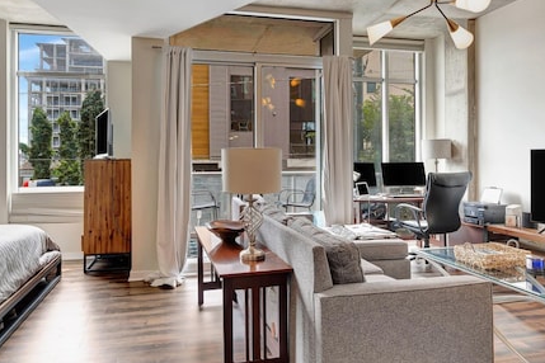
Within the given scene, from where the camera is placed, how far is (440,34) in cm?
596

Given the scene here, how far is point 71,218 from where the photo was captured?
513cm

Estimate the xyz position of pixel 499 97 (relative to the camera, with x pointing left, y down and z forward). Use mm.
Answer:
(-2765, -1041, 5090)

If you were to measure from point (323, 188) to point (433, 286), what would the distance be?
2.84 meters

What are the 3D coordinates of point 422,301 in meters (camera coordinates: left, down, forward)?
(-0.70, 0.56, 2.01)

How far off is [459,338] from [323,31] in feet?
13.0

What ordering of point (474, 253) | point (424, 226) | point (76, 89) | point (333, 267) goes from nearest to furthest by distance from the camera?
point (333, 267), point (474, 253), point (424, 226), point (76, 89)

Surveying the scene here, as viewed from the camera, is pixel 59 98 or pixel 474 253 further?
pixel 59 98

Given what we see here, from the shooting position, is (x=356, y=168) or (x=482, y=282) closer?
(x=482, y=282)

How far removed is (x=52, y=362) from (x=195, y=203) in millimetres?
2387

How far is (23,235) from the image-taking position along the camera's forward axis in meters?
3.45

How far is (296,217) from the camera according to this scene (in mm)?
2701

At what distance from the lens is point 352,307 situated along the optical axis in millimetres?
1918

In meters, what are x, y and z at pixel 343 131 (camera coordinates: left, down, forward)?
(-0.82, -0.59, 4.78)

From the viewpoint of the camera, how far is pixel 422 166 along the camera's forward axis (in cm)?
579

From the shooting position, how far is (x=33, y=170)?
521 cm

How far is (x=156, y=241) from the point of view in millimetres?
4344

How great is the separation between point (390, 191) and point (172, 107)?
3447 millimetres

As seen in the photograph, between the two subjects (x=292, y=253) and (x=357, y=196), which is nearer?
(x=292, y=253)

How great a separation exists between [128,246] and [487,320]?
3586mm

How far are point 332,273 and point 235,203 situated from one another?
1924 mm

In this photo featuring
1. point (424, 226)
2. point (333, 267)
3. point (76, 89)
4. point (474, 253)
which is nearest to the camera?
point (333, 267)

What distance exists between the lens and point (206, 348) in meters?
2.81
